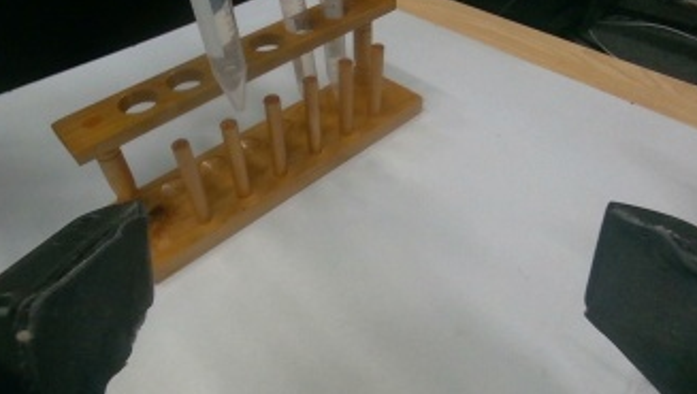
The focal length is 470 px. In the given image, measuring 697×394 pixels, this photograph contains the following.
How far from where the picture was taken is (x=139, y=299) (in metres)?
0.076

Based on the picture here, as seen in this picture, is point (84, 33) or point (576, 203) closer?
point (576, 203)

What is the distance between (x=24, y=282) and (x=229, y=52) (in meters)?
0.159

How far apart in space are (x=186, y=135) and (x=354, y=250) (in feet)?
0.592

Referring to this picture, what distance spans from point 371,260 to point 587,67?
0.325 m

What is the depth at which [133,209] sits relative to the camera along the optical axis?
0.253 ft

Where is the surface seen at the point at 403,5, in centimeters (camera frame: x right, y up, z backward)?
(6.7, 23.4, -56.8)

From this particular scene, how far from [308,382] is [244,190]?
124 mm

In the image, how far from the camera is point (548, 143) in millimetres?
349

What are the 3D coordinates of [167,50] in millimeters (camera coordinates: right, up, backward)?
(-191, 155, -475)

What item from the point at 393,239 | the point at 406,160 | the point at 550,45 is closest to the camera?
the point at 393,239

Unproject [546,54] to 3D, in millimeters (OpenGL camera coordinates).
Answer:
(200, 145, -478)

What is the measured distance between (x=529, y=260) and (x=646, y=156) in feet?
0.446

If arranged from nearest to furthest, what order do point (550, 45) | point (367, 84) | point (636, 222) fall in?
point (636, 222)
point (367, 84)
point (550, 45)

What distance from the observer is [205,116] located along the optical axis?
38.7 cm

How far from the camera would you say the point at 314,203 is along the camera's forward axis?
1.025 ft

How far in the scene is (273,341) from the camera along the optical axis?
0.243 m

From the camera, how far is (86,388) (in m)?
0.064

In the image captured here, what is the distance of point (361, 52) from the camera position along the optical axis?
14.13 inches

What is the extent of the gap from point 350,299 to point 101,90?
0.326 m

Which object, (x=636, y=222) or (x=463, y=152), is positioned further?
(x=463, y=152)

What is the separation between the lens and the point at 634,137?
351 millimetres

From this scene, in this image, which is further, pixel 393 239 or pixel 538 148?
pixel 538 148
